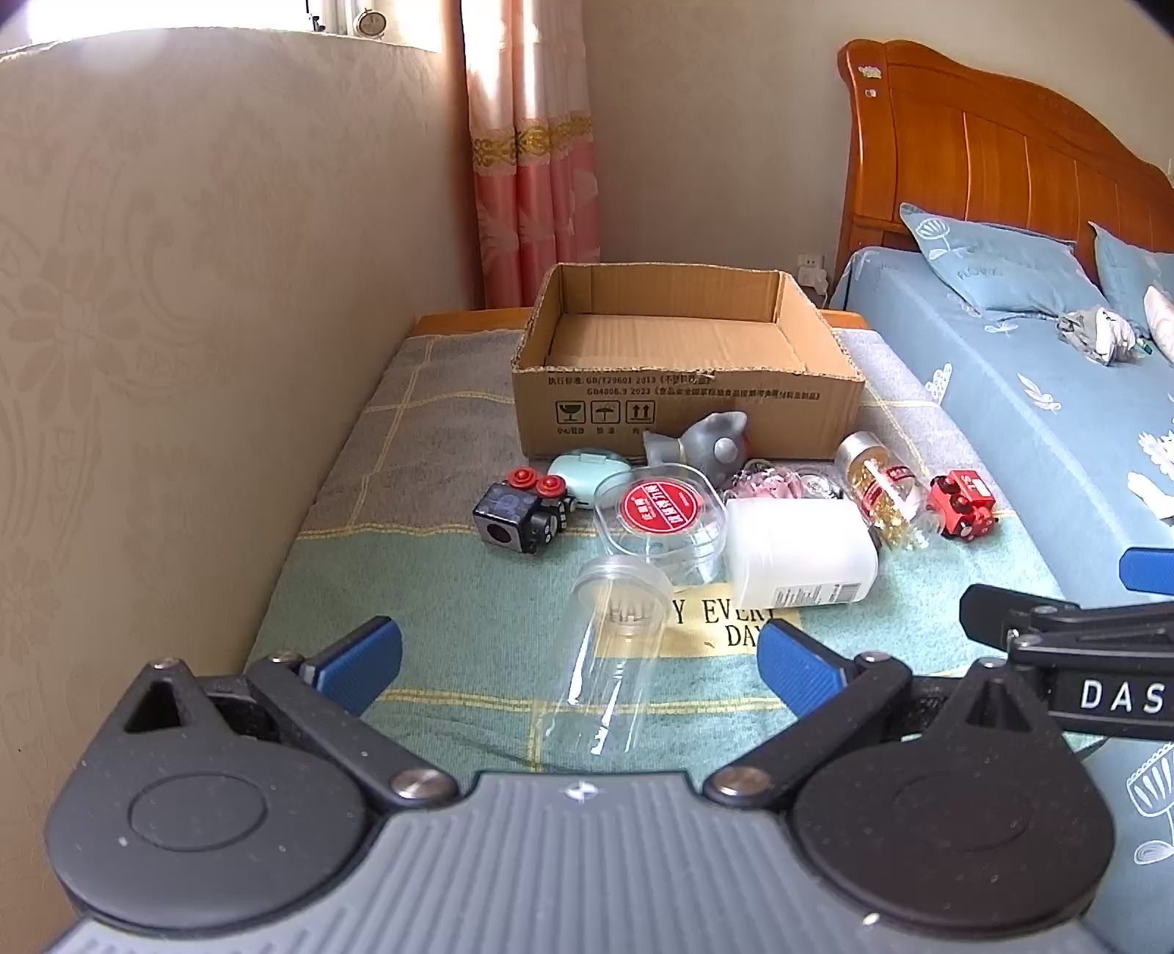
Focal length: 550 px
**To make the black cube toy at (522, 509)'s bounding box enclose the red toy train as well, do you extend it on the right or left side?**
right

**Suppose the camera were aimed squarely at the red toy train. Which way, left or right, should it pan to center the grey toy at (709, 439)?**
left

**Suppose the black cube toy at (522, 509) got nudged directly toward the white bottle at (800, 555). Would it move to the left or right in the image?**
right

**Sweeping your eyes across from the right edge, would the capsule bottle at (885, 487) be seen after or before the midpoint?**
before

